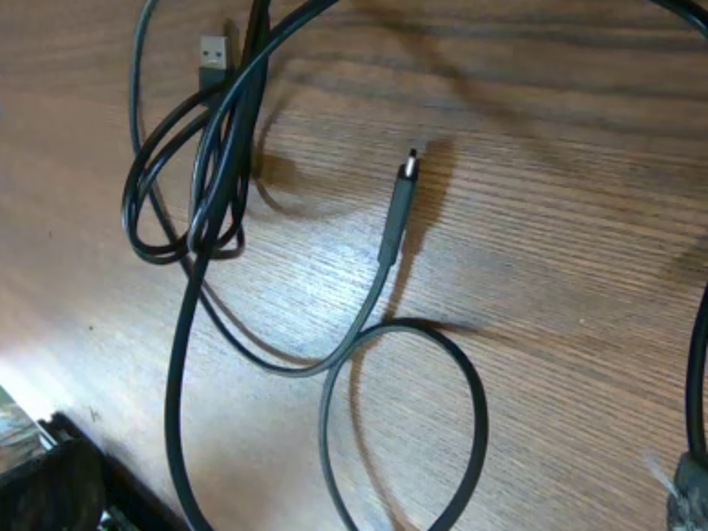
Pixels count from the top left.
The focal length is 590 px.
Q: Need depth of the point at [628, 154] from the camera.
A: 142 millimeters
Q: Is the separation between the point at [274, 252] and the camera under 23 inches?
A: yes
